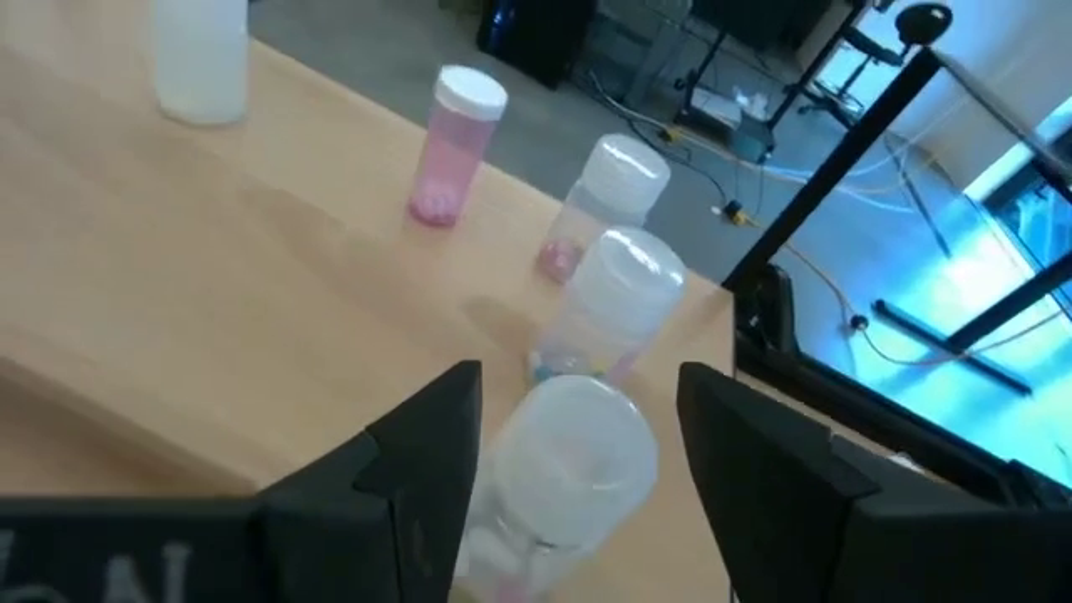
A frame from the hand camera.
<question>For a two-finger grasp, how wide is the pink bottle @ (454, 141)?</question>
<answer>~0.9 in</answer>
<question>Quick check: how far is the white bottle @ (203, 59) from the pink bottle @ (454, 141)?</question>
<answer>~4.0 in</answer>
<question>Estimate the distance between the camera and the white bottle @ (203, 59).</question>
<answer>~8.3 in</answer>
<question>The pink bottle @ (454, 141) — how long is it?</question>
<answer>~2.6 in</answer>
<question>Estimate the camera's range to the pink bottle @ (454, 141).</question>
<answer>~8.6 in</answer>
